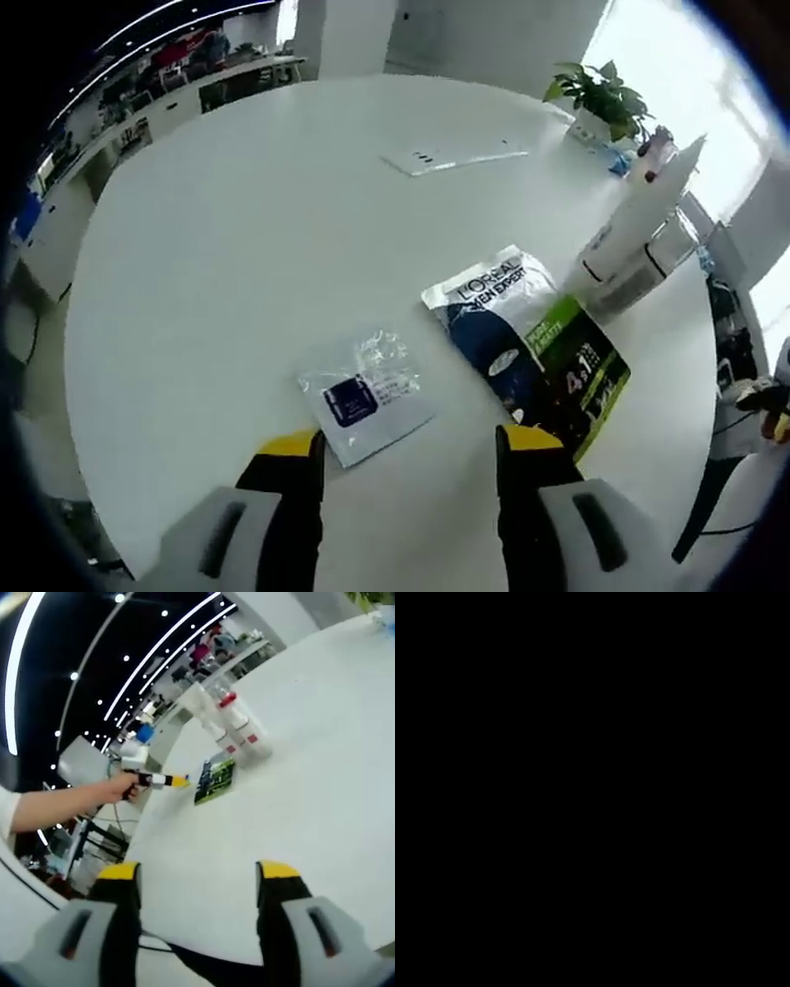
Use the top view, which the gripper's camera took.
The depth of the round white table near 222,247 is 167 millimeters.
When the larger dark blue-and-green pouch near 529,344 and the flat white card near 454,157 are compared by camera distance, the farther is the flat white card.
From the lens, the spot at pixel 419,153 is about 271 millimeters away.
